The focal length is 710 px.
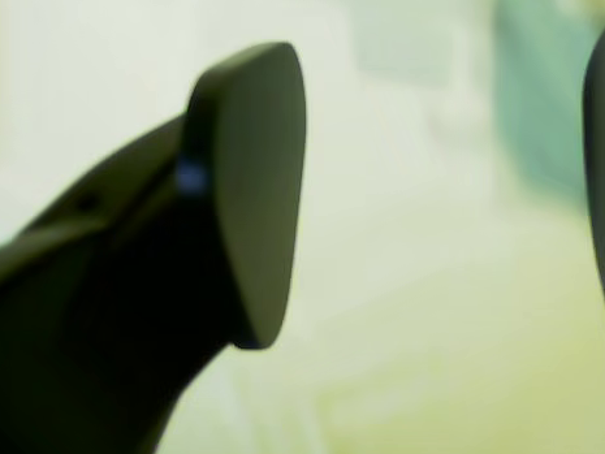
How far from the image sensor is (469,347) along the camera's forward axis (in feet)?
0.944

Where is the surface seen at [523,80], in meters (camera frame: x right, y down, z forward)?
(0.066, -0.044, 0.204)

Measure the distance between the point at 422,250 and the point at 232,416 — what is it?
18.8cm

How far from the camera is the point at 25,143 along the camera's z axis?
1.181ft

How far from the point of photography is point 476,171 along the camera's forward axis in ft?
0.763

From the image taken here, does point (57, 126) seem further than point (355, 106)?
Yes

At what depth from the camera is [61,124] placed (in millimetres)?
337

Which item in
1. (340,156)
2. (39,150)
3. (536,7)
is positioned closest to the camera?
(536,7)

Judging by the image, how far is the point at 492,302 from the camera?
0.874 ft

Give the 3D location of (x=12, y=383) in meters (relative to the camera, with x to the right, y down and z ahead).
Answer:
(-0.025, 0.014, 0.072)

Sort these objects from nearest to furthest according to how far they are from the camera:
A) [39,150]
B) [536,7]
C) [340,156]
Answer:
[536,7] < [340,156] < [39,150]

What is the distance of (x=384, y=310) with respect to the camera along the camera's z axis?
0.298m

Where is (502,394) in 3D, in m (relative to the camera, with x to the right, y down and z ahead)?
(0.084, 0.071, 0.295)

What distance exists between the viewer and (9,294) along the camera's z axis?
7.1 cm

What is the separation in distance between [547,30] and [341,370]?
197 mm

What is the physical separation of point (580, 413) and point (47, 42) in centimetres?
26.4

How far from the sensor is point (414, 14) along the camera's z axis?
211 millimetres

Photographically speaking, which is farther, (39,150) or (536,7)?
(39,150)

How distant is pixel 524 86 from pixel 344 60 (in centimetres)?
6.3

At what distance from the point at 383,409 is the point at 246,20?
19.0 cm

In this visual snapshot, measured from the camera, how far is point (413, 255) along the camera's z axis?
0.890ft

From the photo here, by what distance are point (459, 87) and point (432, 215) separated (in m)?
0.055
